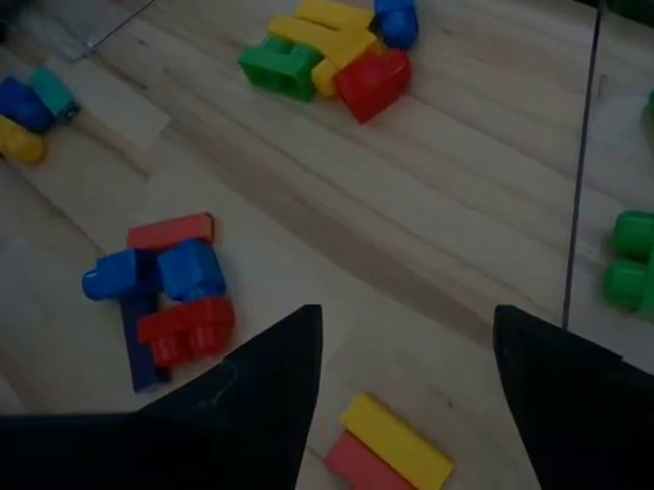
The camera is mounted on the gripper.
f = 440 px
the camera and point x=372, y=138 less than 80 cm apart?
Yep.
How far away does point x=228, y=283 sit from the point where this was shot in centimetres? Reply in plain English.
36.6 cm, roughly.
What is the depth value of point x=635, y=108 in centimetres? Reply in plain English.
The depth is 29.3 cm.
Is point x=25, y=395 further away from the camera than point x=408, y=378?
Yep.
